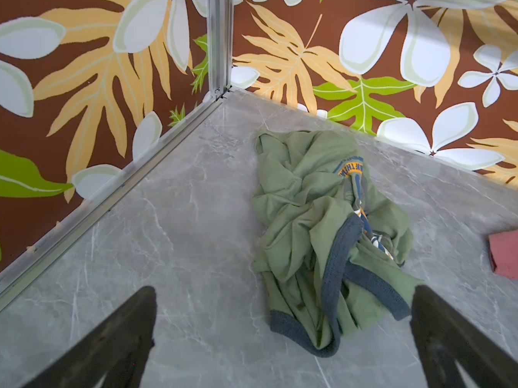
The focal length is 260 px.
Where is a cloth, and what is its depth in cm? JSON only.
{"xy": [337, 282], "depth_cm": 22.2}
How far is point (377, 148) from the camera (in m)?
0.489
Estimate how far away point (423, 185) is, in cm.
43.8
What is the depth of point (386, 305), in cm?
24.0
